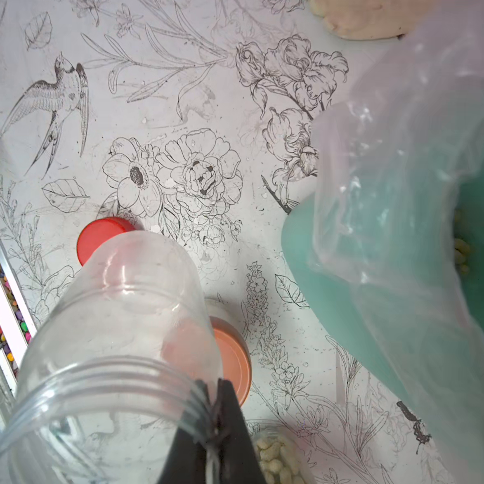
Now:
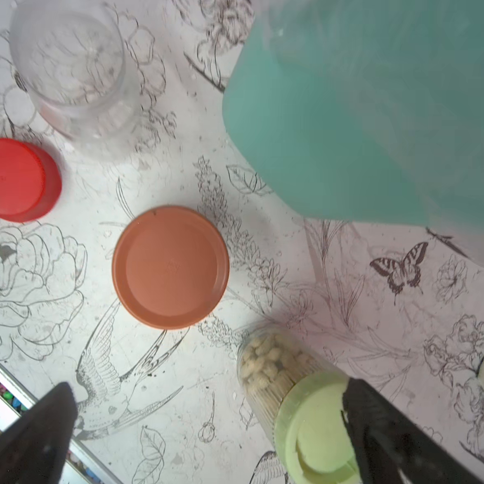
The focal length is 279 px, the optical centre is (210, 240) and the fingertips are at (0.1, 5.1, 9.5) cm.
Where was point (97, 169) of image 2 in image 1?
[169, 251]
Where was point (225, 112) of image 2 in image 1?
[284, 233]
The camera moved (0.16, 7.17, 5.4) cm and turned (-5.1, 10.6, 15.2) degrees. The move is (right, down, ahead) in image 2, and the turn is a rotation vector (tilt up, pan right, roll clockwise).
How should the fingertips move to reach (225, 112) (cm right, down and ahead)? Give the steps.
Match in image 1: (284, 233)
Lens distortion: small, but non-square pixels can throw off triangulation
Depth by eye ≈ 28.7 cm
Right of the camera ≈ 1.6 cm
Down from the camera ≈ -12.3 cm
From the fingertips = (right, down, depth) - fingertips = (1.6, -12.3, 28.7) - (0.1, 5.1, 9.5) = (1.5, -17.4, 19.2) cm
If I closed now, would that point be between the fingertips? no
